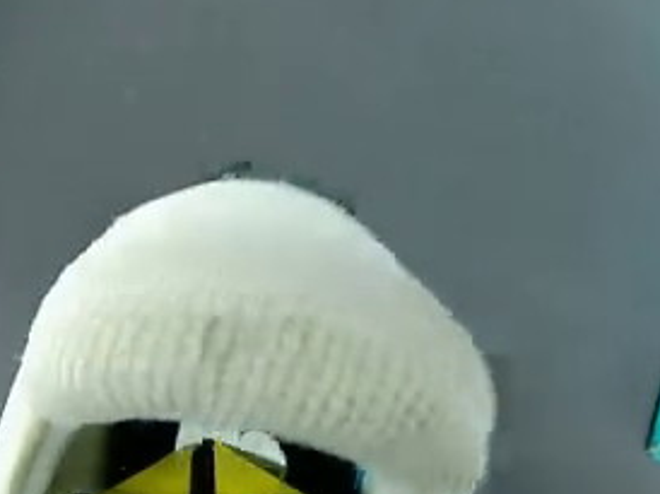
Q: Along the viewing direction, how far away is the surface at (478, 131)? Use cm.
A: 17.7 cm
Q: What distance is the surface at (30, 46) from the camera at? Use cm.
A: 14.0 cm
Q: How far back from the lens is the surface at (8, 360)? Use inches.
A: 5.0 in
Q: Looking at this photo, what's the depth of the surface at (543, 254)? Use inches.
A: 7.0 in
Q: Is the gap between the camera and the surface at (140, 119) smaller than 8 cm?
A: nope
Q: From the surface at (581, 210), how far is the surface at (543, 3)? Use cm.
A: 9.3 cm
